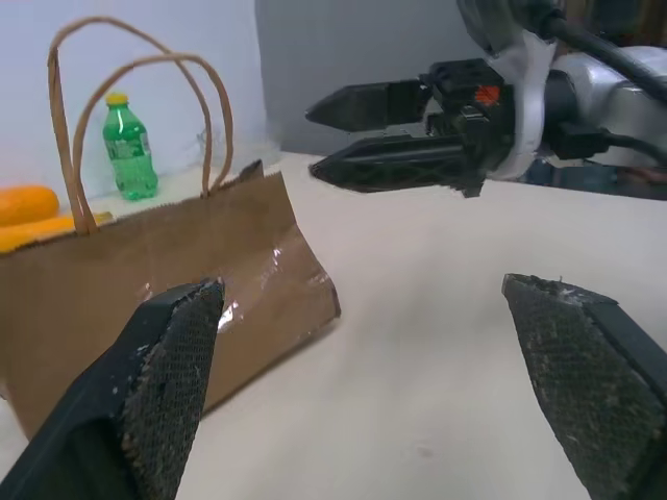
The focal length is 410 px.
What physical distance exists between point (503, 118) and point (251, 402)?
0.229 metres

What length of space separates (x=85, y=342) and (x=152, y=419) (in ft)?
0.642

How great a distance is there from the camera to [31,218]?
1.803 ft

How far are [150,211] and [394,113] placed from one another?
0.158 meters

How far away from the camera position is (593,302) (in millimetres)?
75

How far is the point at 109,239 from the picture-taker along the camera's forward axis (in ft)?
0.746

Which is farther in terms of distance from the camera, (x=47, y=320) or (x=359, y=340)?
(x=359, y=340)

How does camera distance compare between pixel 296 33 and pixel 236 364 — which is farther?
pixel 296 33

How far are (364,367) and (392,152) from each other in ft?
0.561

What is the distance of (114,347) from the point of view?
67 mm

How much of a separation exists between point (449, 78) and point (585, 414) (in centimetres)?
17.9

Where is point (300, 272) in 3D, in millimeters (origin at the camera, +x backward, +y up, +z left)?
(-299, -14, 23)

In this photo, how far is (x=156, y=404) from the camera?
6.5cm

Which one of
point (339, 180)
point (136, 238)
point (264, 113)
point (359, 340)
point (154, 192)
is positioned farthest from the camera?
point (264, 113)

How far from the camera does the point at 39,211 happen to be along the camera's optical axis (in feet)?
1.827

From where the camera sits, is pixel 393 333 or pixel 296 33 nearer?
pixel 393 333

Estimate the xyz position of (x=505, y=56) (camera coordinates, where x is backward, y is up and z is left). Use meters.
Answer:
(-0.191, 0.092, -0.081)

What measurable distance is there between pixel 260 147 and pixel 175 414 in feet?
2.395

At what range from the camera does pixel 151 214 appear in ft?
0.787

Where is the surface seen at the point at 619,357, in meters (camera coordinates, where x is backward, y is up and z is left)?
(-0.064, -0.016, -0.045)

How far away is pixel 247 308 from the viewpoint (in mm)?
273

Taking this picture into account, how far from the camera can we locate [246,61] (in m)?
0.856

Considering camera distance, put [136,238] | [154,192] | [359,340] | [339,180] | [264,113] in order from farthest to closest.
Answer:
[264,113]
[154,192]
[359,340]
[136,238]
[339,180]
